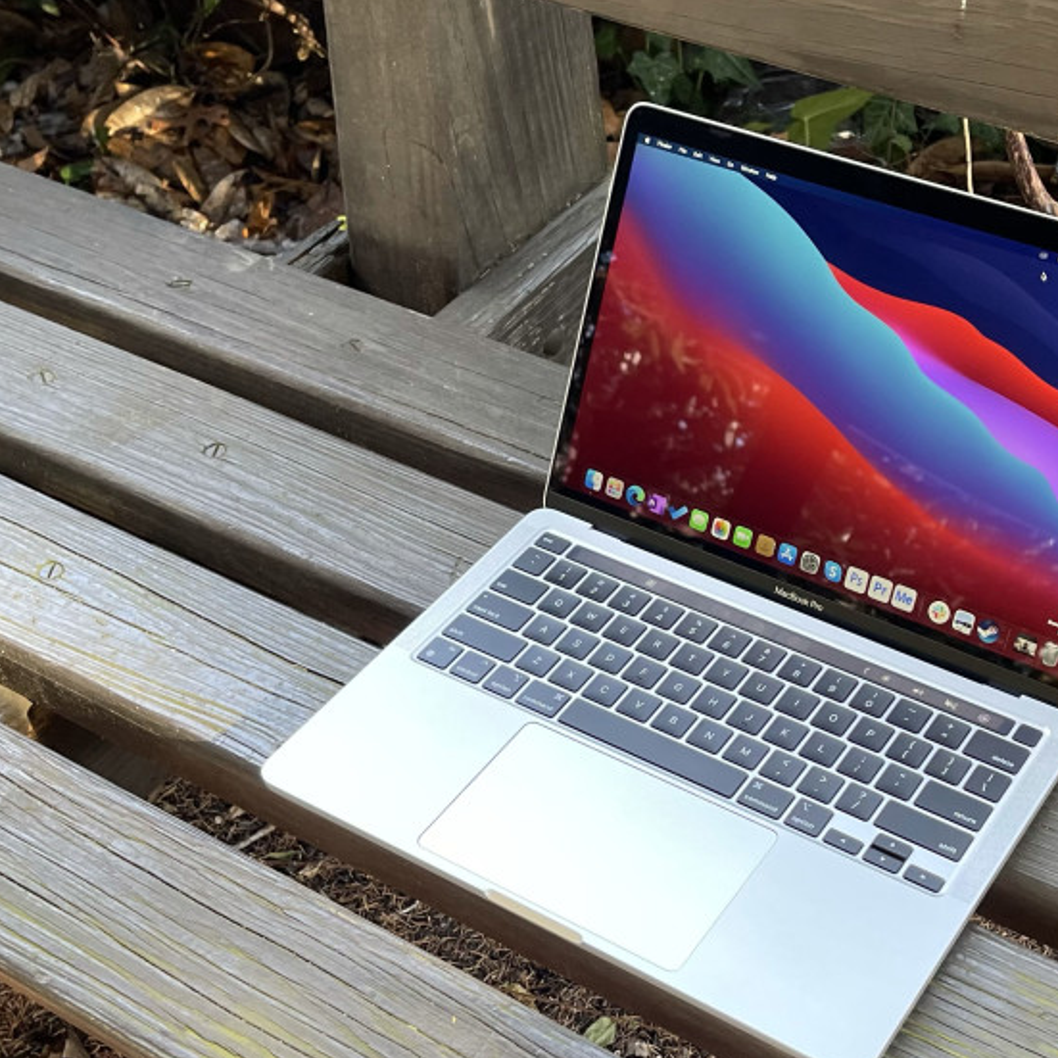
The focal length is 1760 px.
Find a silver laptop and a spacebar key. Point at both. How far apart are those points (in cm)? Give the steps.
Silver laptop: at (786, 586), depth ≈ 82.4 cm
Spacebar key: at (653, 747), depth ≈ 76.7 cm
Difference across the image ≈ 9.1 cm
Depth difference = 82.4 − 76.7 = 5.7 cm
Total distance = √(difference across the image² + depth difference²) = √(9.1² + 5.7²) = 10.7 cm
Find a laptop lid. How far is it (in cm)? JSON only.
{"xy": [886, 398], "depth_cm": 78.4}
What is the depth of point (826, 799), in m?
0.745
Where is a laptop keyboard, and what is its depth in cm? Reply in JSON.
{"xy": [738, 707], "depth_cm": 78.3}
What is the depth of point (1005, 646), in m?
0.787
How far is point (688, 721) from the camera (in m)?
0.779
